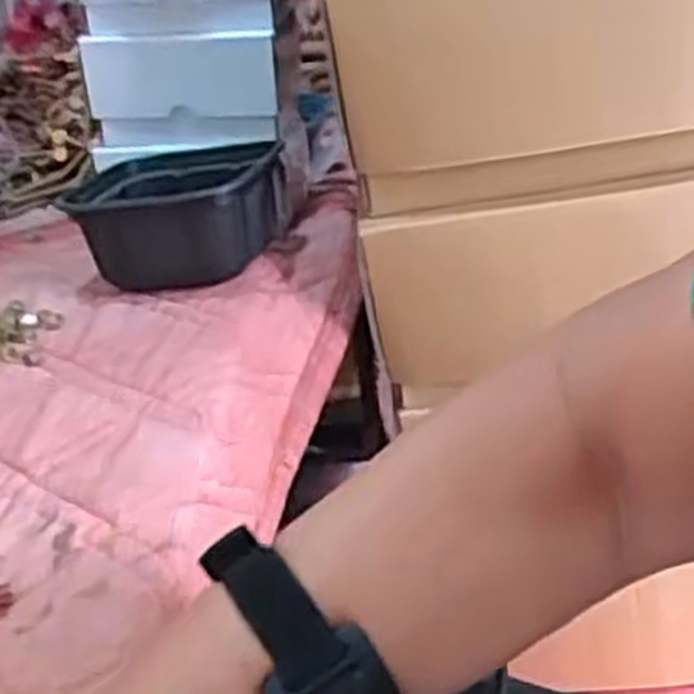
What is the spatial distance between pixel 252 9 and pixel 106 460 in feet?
1.490

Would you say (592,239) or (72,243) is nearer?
(592,239)

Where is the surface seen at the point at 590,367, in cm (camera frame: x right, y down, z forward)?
(7.9, 0.7, 33.7)

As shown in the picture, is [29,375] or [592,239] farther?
[592,239]

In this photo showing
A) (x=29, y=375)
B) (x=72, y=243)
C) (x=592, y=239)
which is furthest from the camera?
(x=72, y=243)

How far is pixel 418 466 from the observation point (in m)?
0.345

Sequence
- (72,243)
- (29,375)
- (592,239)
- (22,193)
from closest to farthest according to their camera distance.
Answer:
(29,375), (592,239), (72,243), (22,193)

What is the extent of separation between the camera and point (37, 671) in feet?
1.529

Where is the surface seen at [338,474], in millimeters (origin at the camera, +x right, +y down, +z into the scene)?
(-11, 168, 1344)

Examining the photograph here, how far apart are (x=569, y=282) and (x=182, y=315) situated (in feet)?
1.016

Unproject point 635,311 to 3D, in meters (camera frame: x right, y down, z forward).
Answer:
(0.095, -0.011, 0.341)

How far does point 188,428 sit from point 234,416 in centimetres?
4.8

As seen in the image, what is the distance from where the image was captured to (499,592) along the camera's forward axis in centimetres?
33.0

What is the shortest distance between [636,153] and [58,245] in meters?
0.533

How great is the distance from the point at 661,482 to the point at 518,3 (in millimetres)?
550

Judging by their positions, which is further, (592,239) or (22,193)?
(22,193)

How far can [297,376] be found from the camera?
82.1 centimetres

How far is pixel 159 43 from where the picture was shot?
2.979ft

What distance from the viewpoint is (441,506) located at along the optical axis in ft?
1.103

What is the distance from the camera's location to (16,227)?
43.33 inches

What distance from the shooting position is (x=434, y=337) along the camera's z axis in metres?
0.864

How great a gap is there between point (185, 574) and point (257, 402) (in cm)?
23.1

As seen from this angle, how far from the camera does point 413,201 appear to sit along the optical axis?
820 millimetres
